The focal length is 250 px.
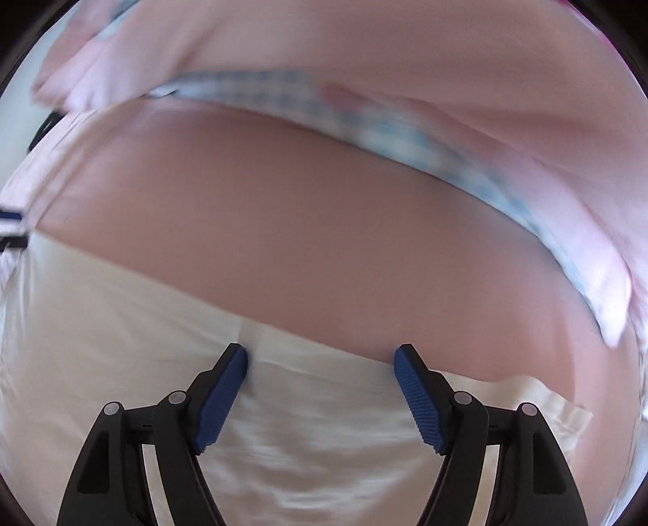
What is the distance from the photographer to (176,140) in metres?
0.194

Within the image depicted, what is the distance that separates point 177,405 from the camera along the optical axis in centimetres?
6.3

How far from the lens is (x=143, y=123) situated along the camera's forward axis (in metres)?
0.198

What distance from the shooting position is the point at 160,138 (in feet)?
0.637

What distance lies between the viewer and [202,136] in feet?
0.646

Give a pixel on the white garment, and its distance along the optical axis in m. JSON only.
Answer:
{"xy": [121, 344], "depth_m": 0.125}

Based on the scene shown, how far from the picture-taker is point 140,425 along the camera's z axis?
5.4 cm

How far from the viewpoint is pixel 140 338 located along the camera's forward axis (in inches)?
5.09

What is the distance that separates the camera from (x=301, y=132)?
208mm
